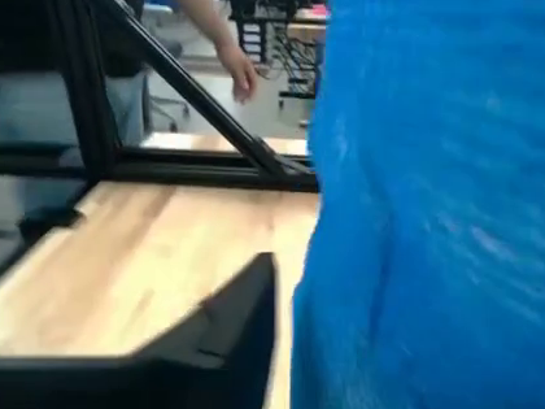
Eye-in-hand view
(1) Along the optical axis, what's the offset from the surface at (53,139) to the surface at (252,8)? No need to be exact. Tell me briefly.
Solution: Roughly 139 centimeters farther from the camera.
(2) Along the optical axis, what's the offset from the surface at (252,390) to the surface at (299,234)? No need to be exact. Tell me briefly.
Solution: Roughly 37 centimeters farther from the camera.
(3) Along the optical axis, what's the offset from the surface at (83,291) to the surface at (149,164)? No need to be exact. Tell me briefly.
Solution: Roughly 21 centimeters farther from the camera.
